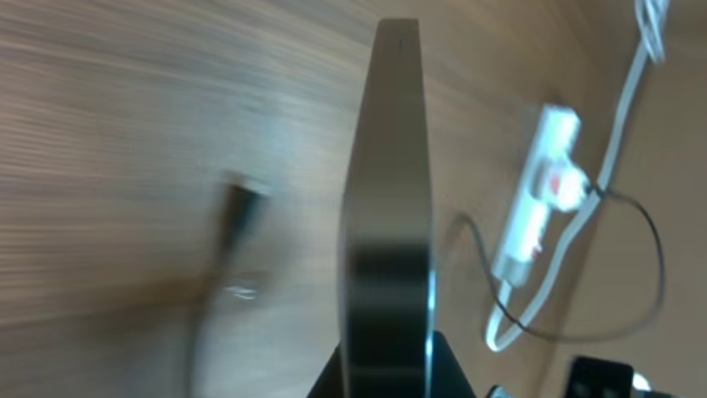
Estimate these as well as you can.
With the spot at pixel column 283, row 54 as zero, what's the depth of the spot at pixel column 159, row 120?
-0.035 m.
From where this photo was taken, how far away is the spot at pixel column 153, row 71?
0.216 m.
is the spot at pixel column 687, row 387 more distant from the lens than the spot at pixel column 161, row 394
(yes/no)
Yes.
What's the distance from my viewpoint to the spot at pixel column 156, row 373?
0.270 m.
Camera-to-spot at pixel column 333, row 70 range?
0.289 m.
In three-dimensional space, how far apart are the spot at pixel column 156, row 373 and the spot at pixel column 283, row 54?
0.174 m.
